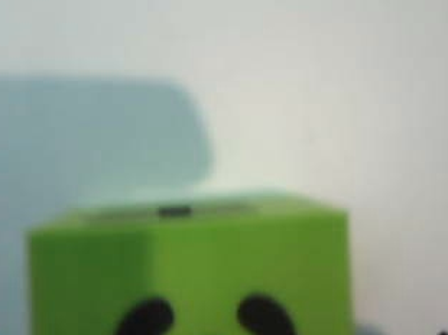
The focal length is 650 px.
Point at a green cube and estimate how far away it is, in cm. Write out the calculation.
Pixel: (197, 319)
Edge pixels: (32, 320), (349, 316)
Apparent size = √((349 - 32)² + (320 - 316)²) = 317 px
Actual size ≈ 4.9 cm
Depth = focal length · actual size / apparent size = 650 · 4.9 / 317 = 10.0 cm
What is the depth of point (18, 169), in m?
0.148
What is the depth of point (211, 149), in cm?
15.4
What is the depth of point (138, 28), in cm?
15.3
